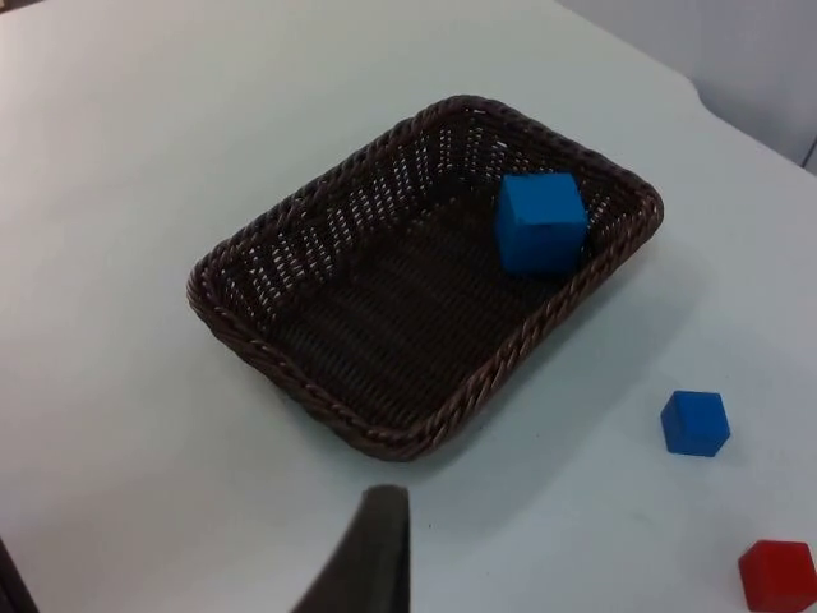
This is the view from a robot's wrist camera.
I need the width of the big blue block near (x=540, y=216). In cm, please. Digits only.
6.7
depth from camera for the basket near (x=367, y=294)
In cm, please. Digits only.
54.5
Tell me if the small blue block near (x=693, y=415) would slide into a 1.8 centimeters opening without touching the sides.
no
